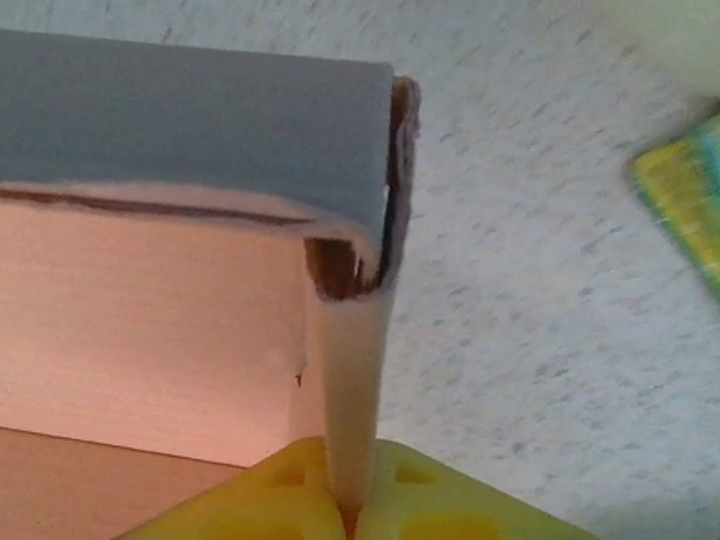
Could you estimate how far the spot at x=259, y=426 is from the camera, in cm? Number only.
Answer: 14.0
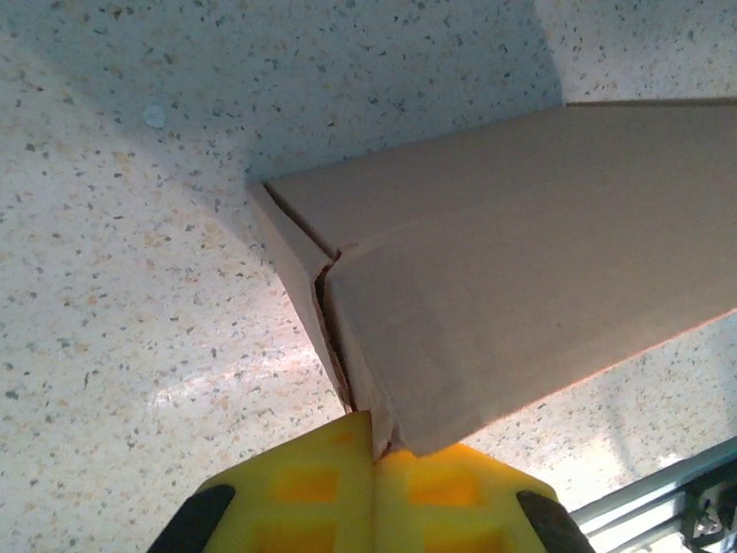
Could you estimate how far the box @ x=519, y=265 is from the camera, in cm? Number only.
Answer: 9.0
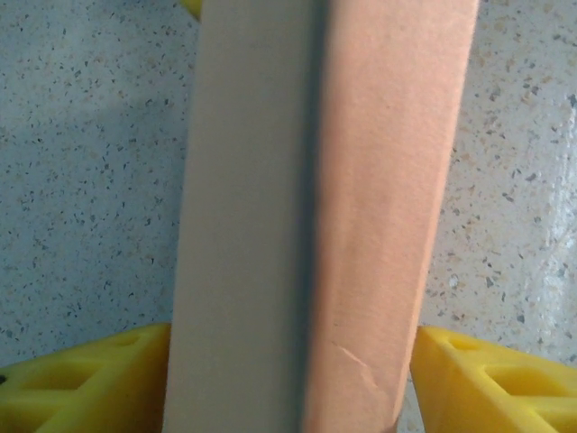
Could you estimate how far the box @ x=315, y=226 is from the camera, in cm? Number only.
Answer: 6.1
